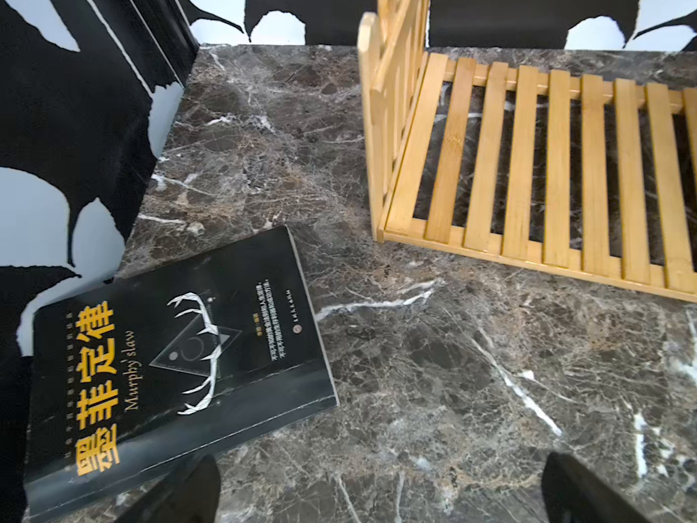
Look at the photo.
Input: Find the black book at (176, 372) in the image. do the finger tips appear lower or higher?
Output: lower
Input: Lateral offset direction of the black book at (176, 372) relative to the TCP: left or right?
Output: left
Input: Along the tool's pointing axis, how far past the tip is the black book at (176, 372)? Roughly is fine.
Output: 5 in
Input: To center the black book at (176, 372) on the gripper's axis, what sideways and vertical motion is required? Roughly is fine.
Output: left by 6 in, down by 3 in
